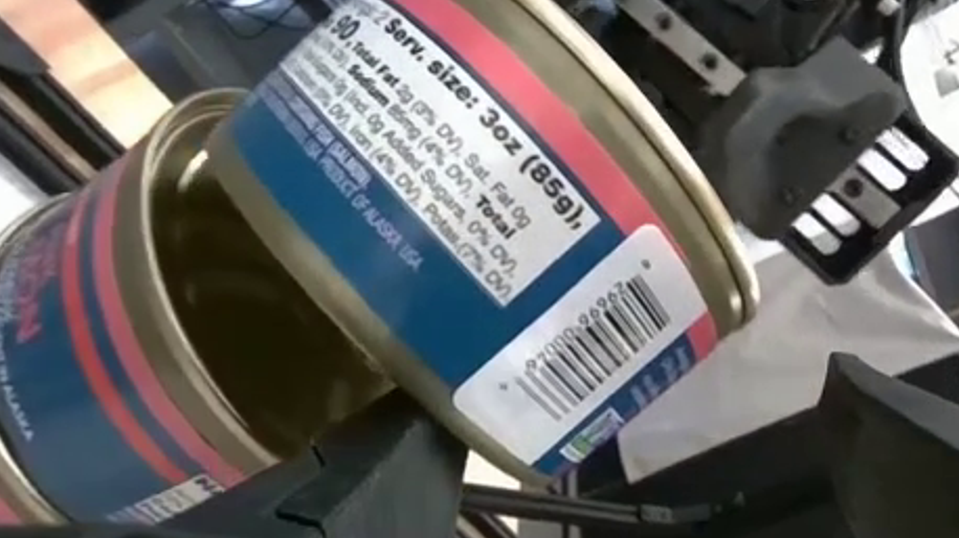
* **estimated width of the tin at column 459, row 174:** 0.05 m
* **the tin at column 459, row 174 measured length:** 0.07 m
